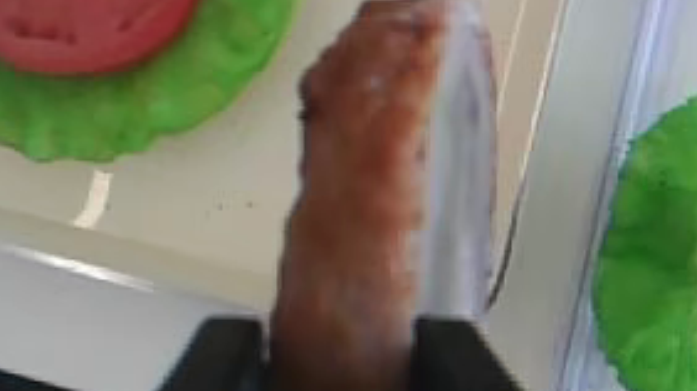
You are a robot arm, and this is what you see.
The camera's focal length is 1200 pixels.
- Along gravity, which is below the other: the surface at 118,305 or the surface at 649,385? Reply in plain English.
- The surface at 118,305 is lower.
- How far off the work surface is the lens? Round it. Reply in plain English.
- It's 35 cm up.
